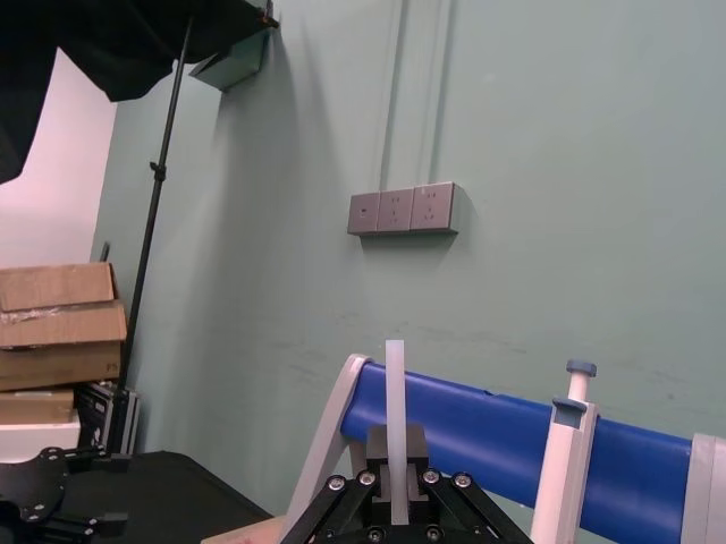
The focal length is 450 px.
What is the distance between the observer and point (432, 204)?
0.83 metres

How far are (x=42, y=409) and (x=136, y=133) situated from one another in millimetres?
1382

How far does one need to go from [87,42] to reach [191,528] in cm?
112.6

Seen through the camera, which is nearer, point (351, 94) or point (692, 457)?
point (692, 457)

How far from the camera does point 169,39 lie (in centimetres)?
114.2

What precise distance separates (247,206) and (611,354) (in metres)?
1.07

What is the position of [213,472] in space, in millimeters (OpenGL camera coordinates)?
(-446, -560, -1287)

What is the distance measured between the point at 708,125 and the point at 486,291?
0.38 metres

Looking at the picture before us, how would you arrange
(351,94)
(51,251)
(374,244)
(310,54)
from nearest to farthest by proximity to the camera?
(374,244) → (351,94) → (310,54) → (51,251)

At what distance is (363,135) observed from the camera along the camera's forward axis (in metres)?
1.04

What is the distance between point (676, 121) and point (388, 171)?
1.718 feet

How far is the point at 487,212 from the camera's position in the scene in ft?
2.59

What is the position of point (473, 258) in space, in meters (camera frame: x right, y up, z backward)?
(0.188, 0.036, -0.795)

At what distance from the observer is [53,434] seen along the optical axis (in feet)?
4.76

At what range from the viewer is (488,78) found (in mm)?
823

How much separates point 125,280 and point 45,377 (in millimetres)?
582

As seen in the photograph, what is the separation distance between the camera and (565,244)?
2.254 ft

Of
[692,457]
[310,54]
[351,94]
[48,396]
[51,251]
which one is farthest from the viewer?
[51,251]

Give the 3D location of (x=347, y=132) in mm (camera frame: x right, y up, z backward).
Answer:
(-48, 357, -1081)

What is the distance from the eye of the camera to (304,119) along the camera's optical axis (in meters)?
1.21

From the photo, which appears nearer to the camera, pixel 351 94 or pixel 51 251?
pixel 351 94

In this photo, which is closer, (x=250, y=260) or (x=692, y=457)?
(x=692, y=457)

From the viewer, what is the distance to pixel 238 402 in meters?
1.25
